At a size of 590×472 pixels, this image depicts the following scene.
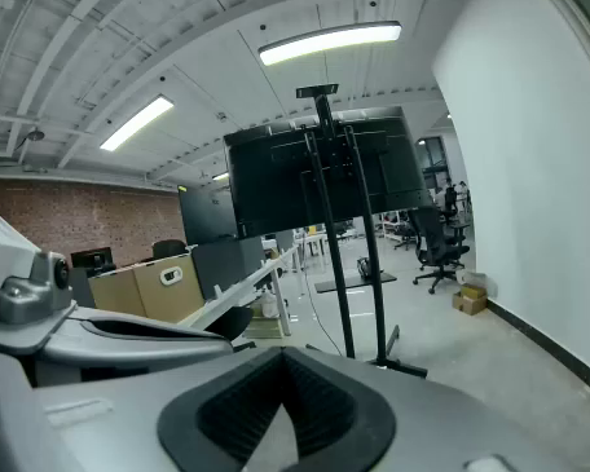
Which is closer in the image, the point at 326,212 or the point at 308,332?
the point at 326,212

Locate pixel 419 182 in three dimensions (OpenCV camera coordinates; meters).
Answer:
(0.747, -0.328, 1.060)

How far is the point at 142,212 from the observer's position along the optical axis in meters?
3.311

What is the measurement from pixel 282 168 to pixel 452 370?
1.569 meters

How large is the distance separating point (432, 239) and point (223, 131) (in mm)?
3320

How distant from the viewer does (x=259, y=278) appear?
1306 mm

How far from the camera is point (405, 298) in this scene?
1.951 metres

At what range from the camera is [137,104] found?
5.401 feet

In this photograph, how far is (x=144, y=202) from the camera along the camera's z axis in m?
3.386

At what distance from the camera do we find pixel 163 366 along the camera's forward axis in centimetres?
6.6

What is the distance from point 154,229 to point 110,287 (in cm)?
388.9

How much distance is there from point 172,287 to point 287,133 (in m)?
1.017

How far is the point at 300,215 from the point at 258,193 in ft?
0.906

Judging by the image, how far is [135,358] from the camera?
0.058 meters

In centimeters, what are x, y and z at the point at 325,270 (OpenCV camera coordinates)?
(60.9, 69.1, 381.4)

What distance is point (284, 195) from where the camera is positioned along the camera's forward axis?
1.083m

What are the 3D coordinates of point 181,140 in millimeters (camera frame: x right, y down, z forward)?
(-1808, -1588, 2753)

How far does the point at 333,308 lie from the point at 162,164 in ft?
13.179

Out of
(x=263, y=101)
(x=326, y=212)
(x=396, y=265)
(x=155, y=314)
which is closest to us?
(x=155, y=314)

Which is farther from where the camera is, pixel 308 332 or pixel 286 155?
pixel 308 332

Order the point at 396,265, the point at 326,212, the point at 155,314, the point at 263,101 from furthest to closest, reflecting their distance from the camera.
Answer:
1. the point at 396,265
2. the point at 263,101
3. the point at 326,212
4. the point at 155,314

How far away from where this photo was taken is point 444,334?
1181 millimetres

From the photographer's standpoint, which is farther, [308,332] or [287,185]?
[308,332]
